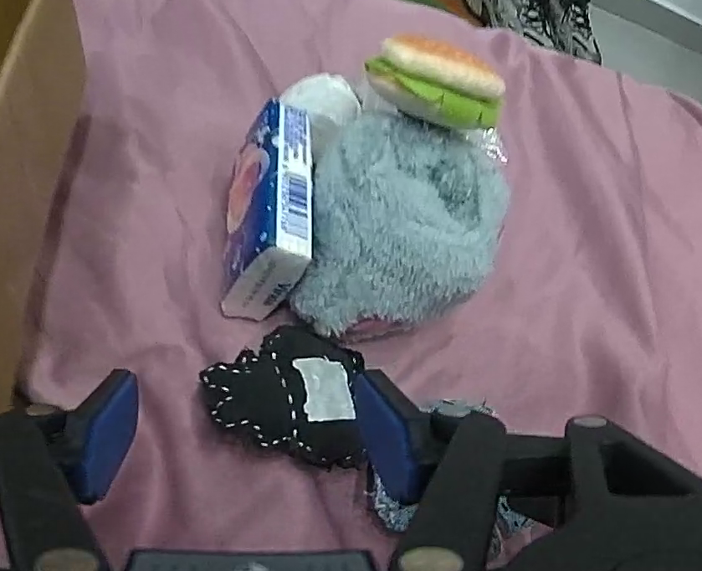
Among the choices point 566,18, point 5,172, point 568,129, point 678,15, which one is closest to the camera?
point 5,172

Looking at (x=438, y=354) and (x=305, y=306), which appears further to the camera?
(x=438, y=354)

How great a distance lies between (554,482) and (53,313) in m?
0.187

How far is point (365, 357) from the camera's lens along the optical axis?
24.6cm

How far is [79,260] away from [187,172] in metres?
0.063

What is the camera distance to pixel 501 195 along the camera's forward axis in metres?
0.236

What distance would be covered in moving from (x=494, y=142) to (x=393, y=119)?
0.065 meters

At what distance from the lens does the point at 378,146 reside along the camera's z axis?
0.724 ft

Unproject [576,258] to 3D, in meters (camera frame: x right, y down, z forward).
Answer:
(0.112, -0.012, 0.293)

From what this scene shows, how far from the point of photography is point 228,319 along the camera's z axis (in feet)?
0.774

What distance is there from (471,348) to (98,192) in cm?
17.0

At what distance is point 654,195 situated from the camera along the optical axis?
33.0 centimetres

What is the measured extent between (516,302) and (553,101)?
5.20 inches

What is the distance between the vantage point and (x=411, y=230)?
0.214m

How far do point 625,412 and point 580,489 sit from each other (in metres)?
0.198

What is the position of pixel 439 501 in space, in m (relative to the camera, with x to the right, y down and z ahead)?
(0.012, 0.028, 0.078)

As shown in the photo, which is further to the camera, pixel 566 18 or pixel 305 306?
pixel 566 18

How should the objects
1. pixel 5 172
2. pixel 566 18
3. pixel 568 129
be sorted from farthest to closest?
1. pixel 566 18
2. pixel 568 129
3. pixel 5 172

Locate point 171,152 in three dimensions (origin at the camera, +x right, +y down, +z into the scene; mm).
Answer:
(-79, -59, 263)

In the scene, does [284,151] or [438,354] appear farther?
[438,354]

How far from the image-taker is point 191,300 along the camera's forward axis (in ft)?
0.761

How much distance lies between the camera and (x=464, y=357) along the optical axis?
0.257m

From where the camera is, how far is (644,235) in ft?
1.009
